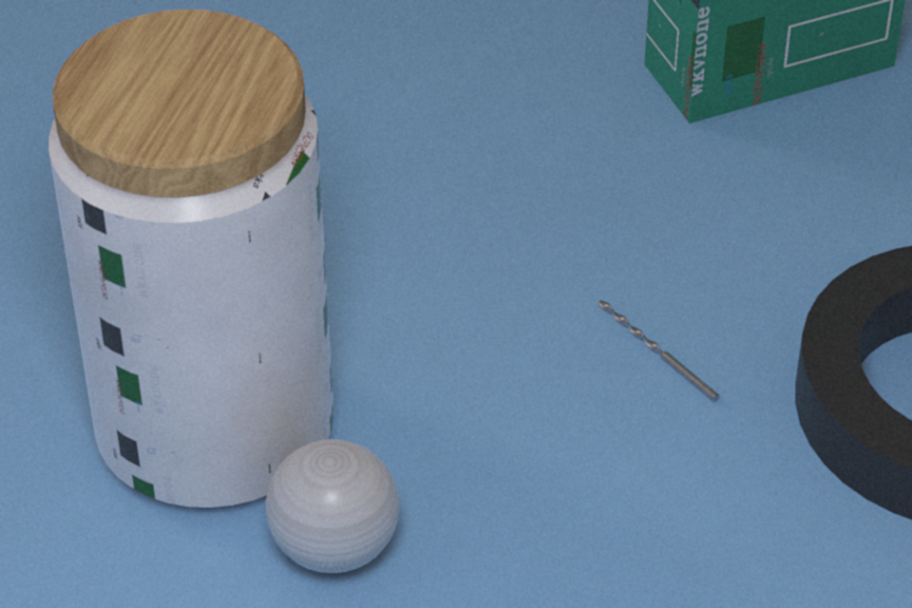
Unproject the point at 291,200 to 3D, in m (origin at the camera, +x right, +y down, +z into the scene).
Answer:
(-0.049, -0.031, 0.704)

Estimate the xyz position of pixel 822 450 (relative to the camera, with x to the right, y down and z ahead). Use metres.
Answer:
(0.124, 0.050, 0.794)

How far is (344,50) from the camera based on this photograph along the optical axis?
37.75 inches

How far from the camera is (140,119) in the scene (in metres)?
0.689

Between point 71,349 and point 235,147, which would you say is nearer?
point 235,147

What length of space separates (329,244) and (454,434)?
0.107 metres

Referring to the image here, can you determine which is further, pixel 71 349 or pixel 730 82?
pixel 730 82

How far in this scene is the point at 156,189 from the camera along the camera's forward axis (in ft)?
2.239

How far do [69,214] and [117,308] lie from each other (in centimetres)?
3.3

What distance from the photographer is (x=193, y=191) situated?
683mm

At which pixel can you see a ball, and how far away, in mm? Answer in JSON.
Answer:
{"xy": [332, 505], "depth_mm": 733}

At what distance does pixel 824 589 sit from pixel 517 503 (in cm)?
10.5

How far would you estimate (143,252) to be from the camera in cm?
69.7

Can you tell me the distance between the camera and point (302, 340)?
74.7cm

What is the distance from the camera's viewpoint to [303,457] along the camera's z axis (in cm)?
74.4

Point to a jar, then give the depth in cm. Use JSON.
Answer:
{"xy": [195, 252], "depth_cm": 69.6}

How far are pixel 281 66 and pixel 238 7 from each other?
0.281 meters

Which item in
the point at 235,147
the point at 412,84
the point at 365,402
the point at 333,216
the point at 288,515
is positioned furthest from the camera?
the point at 412,84

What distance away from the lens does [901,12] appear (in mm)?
930
